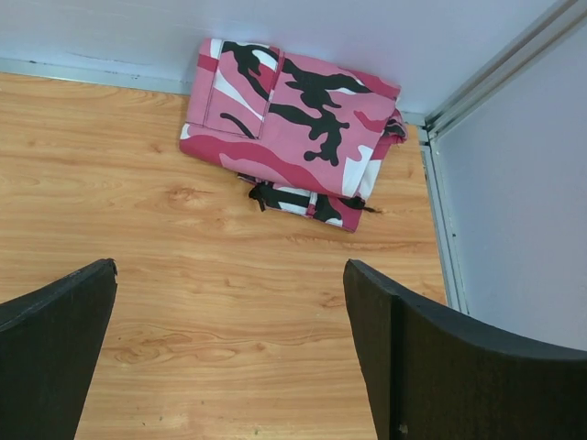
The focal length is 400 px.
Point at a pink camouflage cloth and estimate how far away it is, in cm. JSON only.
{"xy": [289, 115], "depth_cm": 48.0}
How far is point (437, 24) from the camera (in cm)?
48.0
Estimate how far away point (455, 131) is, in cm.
62.6
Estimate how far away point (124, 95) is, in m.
0.53
